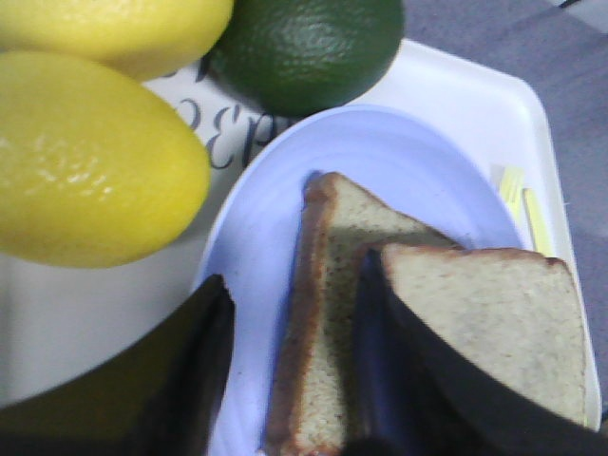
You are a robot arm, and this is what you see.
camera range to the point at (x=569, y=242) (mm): 358
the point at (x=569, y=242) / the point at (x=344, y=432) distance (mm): 270
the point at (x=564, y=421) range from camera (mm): 65
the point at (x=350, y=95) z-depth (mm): 194
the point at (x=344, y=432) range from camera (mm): 171
